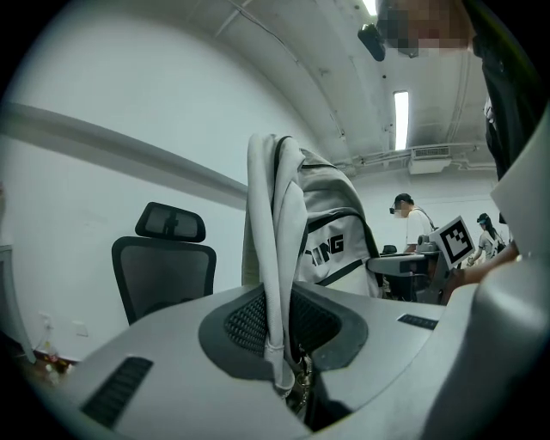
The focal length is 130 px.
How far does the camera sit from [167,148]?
49.1cm

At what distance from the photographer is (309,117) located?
164.7 centimetres

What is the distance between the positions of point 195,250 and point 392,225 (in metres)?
3.588

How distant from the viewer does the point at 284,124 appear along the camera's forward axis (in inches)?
50.94

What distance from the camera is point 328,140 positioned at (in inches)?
80.59

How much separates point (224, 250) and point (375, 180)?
143.85 inches

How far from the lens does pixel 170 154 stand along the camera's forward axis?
1.718 feet

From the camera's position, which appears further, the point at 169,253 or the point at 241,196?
the point at 241,196

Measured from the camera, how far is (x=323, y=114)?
1.555 meters

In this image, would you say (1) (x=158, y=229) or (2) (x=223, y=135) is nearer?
(1) (x=158, y=229)

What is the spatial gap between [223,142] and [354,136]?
231.6cm

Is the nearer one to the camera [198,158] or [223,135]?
[198,158]

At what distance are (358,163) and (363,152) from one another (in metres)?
0.253

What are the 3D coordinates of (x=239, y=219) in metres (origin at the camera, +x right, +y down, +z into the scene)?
(-0.288, 0.002, 1.003)

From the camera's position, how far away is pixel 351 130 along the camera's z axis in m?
1.776

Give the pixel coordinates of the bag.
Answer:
(339, 237)

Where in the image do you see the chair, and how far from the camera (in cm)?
[163,262], 45.9 cm

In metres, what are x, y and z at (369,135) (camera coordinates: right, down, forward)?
(1.673, -1.498, 1.766)

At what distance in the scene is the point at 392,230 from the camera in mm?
2382
